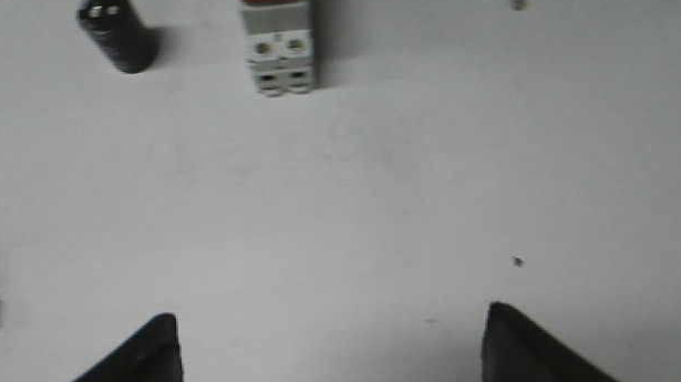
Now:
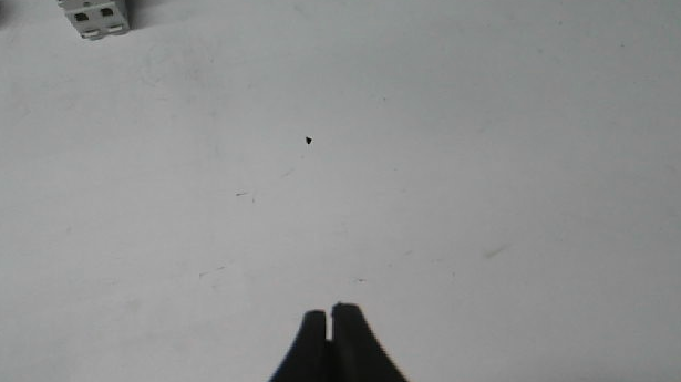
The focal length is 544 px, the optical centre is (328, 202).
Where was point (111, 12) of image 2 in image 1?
[302, 75]
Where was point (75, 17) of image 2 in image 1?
[262, 77]
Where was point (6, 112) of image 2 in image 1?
[171, 177]
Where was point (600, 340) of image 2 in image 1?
out of view
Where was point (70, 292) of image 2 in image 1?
out of view
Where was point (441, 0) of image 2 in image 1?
out of view
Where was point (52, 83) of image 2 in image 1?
[223, 147]
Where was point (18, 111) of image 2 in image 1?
[184, 177]
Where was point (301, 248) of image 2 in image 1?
out of view
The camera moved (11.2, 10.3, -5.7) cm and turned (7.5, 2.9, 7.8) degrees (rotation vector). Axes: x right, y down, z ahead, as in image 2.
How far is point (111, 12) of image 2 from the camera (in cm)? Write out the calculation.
Same point in image 1: (302, 75)
Lens distortion: small
Without the rotation = (302, 75) rotated by (-7.5, -2.9, -7.8) degrees = (263, 154)
Disparity in x = 263 - 111 = 152 px
Pixels from centre = 263 - 328 = -65 px
Depth = (focal length × move right - pixels from centre × move ahead) / disparity = (544 × 11.2 - (-65) × (-5.7)) / 152 = (6092.8 - 370.5) / 152 = 5722.3 / 152 = 37.6 cm
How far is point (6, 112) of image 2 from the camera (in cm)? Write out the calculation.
Same point in image 1: (171, 177)
Lens distortion: small
Without the rotation = (171, 177) rotated by (-7.5, -2.9, -7.8) degrees = (143, 272)
Disparity in y = 272 - 112 = 160 px
Pixels from centre = 272 - 202 = 70 px
Depth = (focal length × move down - pixels from centre × move ahead) / disparity = (544 × 10.3 - 70 × (-5.7)) / 160 = (5603.2 - (-399)) / 160 = 6002.2 / 160 = 37.5 cm
